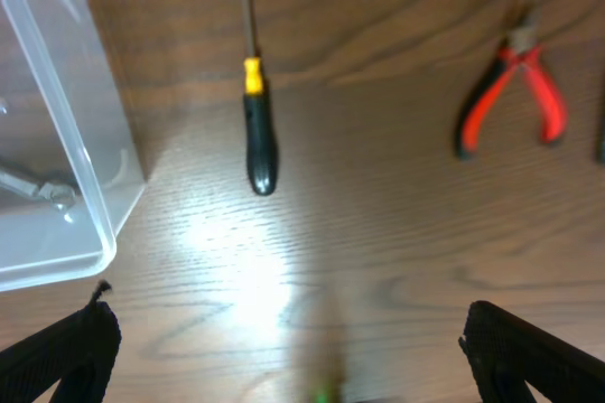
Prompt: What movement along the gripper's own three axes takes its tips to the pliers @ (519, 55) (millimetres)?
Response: right by 160 mm; up by 59 mm; forward by 200 mm

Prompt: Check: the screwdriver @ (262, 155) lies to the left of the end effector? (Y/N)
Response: Y

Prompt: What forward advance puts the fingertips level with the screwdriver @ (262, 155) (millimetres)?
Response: 181 mm

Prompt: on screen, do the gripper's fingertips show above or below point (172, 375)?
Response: above

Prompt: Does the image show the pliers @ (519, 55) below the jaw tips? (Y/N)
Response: N

